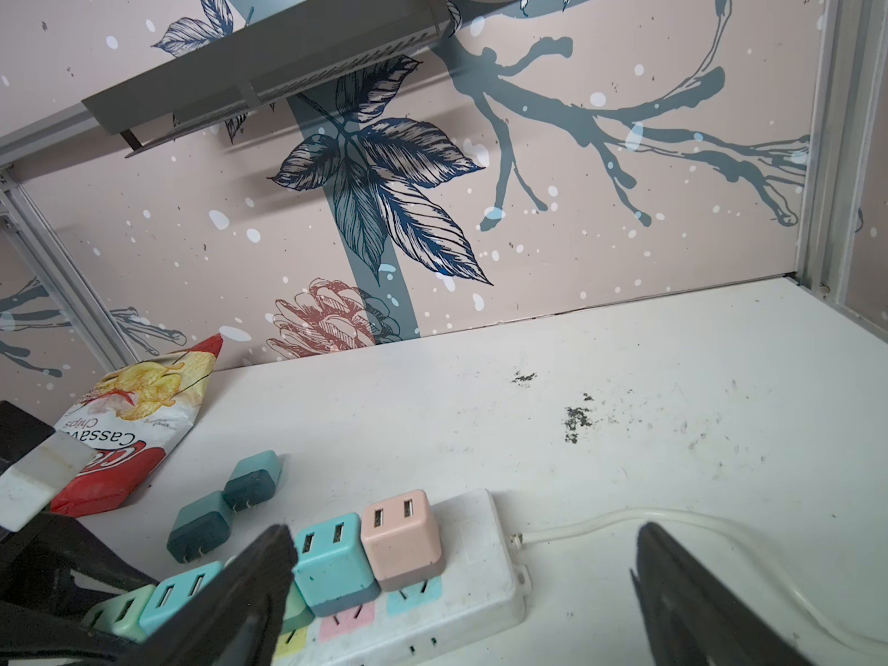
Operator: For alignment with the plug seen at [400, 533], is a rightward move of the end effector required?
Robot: no
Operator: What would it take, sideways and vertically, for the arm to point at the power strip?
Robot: In the wrist camera view, aligning the jaws with the power strip takes a move of 0.7 centimeters left and 14.8 centimeters down.
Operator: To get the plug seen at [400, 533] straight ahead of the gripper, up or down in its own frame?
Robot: In the gripper's frame, pointing straight at the plug seen at [400, 533] requires the gripper to move down.
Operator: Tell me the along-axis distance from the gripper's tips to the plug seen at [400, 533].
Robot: For the fingertips to be even with the plug seen at [400, 533], the arm must advance 8.1 centimeters.
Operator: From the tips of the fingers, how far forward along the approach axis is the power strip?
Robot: The approach-axis offset between the TCP and the power strip is 6.2 centimeters.
